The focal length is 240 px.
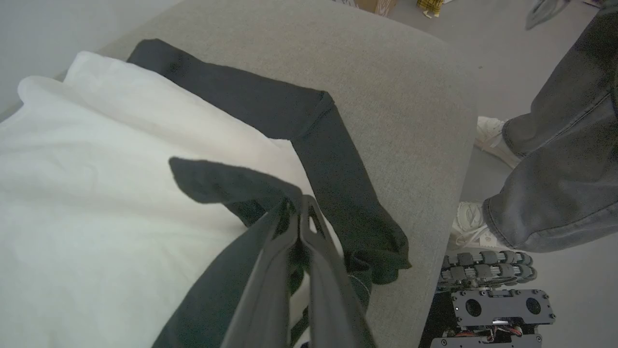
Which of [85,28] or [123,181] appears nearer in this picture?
[123,181]

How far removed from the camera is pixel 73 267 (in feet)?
0.53

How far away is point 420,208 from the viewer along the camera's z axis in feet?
0.70

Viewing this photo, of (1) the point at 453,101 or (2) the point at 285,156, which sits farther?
(1) the point at 453,101

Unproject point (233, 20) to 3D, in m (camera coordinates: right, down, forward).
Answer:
(-0.119, -0.237, 0.377)

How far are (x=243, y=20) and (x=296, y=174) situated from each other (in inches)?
11.87

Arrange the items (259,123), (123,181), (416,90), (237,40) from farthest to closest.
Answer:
(237,40) > (416,90) > (259,123) > (123,181)

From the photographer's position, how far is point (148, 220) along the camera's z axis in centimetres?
17.8

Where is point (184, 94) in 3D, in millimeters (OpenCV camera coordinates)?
(-133, -79, 254)

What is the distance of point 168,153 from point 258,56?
0.591ft

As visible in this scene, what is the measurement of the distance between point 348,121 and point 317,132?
0.125 feet

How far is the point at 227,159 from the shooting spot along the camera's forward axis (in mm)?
215

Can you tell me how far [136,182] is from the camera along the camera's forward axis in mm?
194

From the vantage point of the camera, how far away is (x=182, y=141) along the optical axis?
22.3 centimetres

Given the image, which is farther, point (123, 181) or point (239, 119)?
point (239, 119)

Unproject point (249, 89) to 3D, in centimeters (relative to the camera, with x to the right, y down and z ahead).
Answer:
(-6.8, -9.1, 27.5)

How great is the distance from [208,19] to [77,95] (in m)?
0.24

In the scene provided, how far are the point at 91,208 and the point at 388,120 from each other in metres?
0.28

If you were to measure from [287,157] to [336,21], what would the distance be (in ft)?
0.93

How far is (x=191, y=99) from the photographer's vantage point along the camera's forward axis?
248mm

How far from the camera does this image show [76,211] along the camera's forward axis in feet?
0.58

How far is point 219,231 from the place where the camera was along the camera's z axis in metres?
0.18

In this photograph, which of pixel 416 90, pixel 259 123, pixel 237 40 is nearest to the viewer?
pixel 259 123
